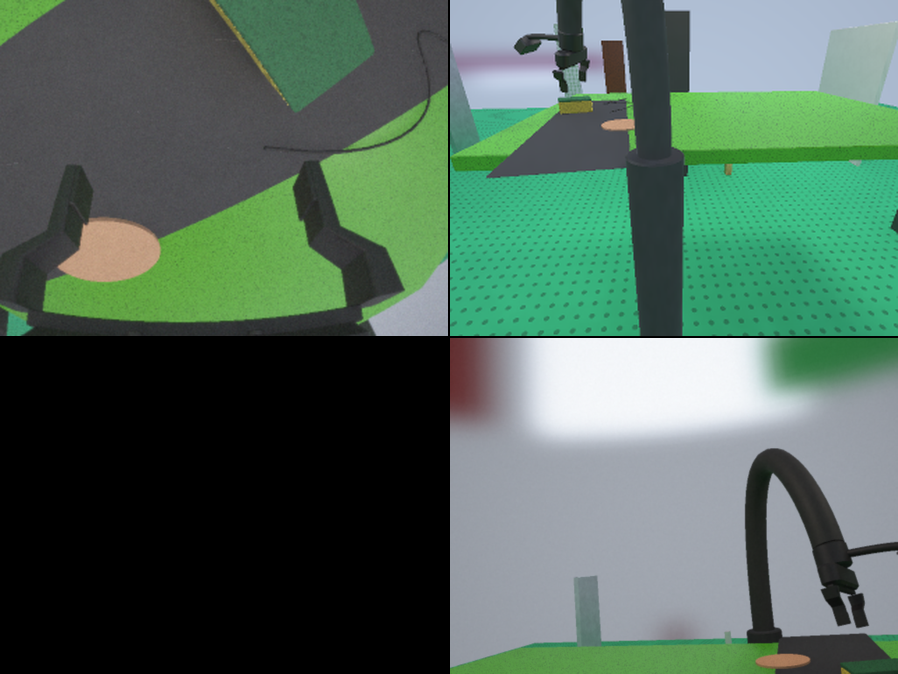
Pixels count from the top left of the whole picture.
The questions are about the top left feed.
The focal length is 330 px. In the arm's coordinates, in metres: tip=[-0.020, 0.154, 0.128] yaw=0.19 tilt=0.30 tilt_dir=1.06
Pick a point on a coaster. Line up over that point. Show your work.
Coaster: pixel (112, 250)
Going straight down, the gripper lands at: (164, 81)
Error right in the image ≈ -0.059 m
Error up in the image ≈ -0.158 m
Image right, in the arm's axes = (cos(yaw), sin(yaw)) = (cos(0.19), sin(0.19)) = (0.982, 0.189)
Image up, in the arm's axes = (-sin(yaw), cos(yaw)) = (-0.189, 0.982)
Move = error right × image right + error up × image up = -0.059 × (0.982, 0.189) + (-0.158) × (-0.189, 0.982) = (-0.028, -0.166) m
New position = tip + move = (-0.020, 0.154) + (-0.028, -0.166) = (-0.048, -0.012) m
Length of the move = √((-0.028)² + (-0.166)²) = 0.168 m
Lined up before the move (within 0.02 m)? 0.168 ≥ 0.02, so no
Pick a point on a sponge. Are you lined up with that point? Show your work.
Sponge: pixel (286, 2)
Going straight down, the gripper lands at: (164, 81)
Error right in the image ≈ 0.052 m
Error up in the image ≈ 0.055 m
Image right, in the arm's axes = (cos(yaw), sin(yaw)) = (cos(0.19), sin(0.19)) = (0.982, 0.189)
Image up, in the arm's axes = (-sin(yaw), cos(yaw)) = (-0.189, 0.982)
Move = error right × image right + error up × image up = 0.052 × (0.982, 0.189) + 0.055 × (-0.189, 0.982) = (0.041, 0.064) m
New position = tip + move = (-0.020, 0.154) + (0.041, 0.064) = (0.021, 0.218) m
Length of the move = √(0.041² + 0.064²) = 0.076 m
Lined up (within 0.02 m)? 0.076 ≥ 0.02, so no
